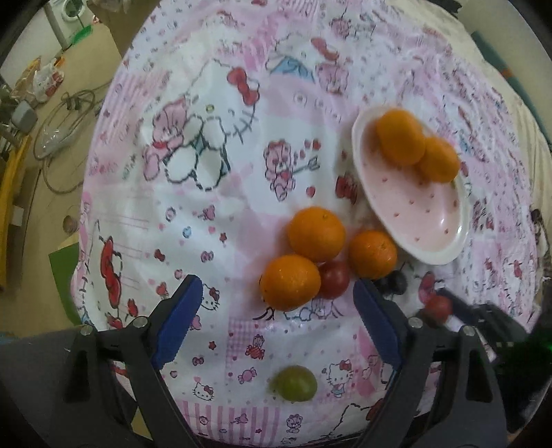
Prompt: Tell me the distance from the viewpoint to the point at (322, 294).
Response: 15.6 cm or so.

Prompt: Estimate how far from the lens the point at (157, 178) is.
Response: About 14.3 cm from the camera.

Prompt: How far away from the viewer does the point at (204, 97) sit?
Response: Depth: 15.6 cm.

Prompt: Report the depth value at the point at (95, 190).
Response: Around 16.7 cm.

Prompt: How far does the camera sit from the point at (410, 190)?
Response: Roughly 21.3 cm from the viewpoint.

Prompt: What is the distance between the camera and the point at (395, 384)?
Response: It's about 4.1 cm away.

